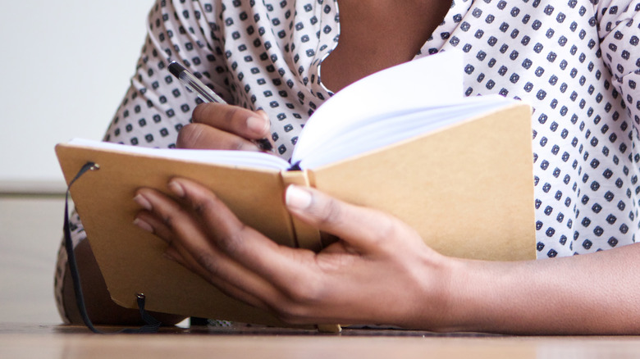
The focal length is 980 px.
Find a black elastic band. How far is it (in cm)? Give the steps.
Location: (75, 274)
Edge pixels: (67, 187), (121, 333)
Apparent size = sqrt((121 - 67)^2 + (333 - 187)^2) = 156 px
Actual size: about 8.7 cm
Distance = focal length * actual size / apparent size = 980 * 8.7 / 156 = 54.7 cm
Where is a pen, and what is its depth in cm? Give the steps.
Location: (206, 94)
Edge pixels: (170, 63), (272, 150)
Apparent size = sqrt((272 - 170)^2 + (150 - 63)^2) = 134 px
Actual size: about 9.3 cm
Distance = focal length * actual size / apparent size = 980 * 9.3 / 134 = 68.0 cm
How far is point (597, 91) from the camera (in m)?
0.75
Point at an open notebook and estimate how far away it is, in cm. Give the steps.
Location: (336, 157)
Edge pixels: (86, 226), (529, 144)
Apparent size = sqrt((529 - 86)^2 + (226 - 144)^2) = 451 px
Actual size: about 24.3 cm
Distance = focal length * actual size / apparent size = 980 * 24.3 / 451 = 52.8 cm
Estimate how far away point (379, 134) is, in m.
0.52
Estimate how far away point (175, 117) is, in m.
0.88
